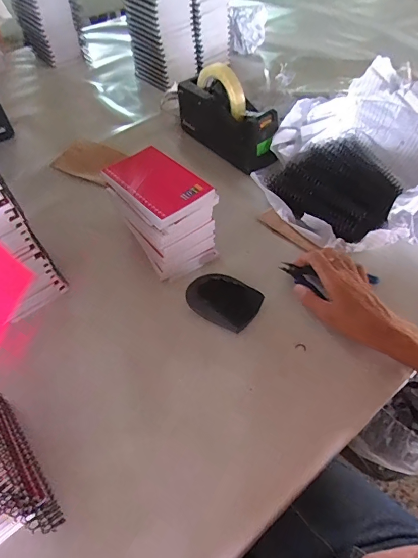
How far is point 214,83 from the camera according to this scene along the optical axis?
2.051ft

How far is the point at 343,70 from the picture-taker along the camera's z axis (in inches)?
33.19

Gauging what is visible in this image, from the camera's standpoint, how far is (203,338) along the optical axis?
0.451 m

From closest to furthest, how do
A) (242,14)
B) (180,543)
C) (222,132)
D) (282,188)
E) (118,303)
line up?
(180,543), (118,303), (282,188), (222,132), (242,14)

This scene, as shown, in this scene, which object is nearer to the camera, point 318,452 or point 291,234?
point 318,452

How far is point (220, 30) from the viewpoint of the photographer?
2.625ft

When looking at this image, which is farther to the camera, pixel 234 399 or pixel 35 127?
pixel 35 127

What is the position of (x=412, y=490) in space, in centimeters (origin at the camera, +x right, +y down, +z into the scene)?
(54.7, 56.7, 101.9)

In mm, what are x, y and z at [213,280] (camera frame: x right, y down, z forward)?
(6, 2, 475)

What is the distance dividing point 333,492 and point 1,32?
1.306m

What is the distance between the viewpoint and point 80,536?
339 mm

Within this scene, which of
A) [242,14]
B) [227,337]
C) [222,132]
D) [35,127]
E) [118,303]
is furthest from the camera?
[242,14]

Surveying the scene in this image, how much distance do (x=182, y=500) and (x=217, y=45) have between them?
84.9 centimetres

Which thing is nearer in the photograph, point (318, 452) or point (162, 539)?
point (162, 539)

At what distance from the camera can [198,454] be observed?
0.382 meters

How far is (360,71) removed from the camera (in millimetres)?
837

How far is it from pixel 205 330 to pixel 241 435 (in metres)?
0.124

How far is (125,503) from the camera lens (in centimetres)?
35.2

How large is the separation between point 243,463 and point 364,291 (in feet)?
0.738

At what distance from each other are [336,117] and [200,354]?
416mm

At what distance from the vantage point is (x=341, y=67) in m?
0.843

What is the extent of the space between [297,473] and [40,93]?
84.7 cm

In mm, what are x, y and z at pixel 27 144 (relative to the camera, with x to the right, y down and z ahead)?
(-352, -259, 732)
